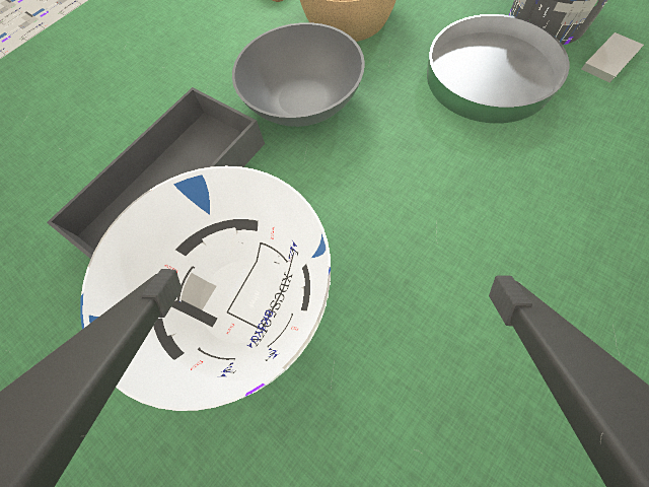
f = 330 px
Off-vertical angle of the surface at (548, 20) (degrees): 2
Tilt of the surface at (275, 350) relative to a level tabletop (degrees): 51
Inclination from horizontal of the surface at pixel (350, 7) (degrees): 88
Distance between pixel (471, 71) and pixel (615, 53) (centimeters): 16.1
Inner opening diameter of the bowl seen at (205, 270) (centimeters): 16.8
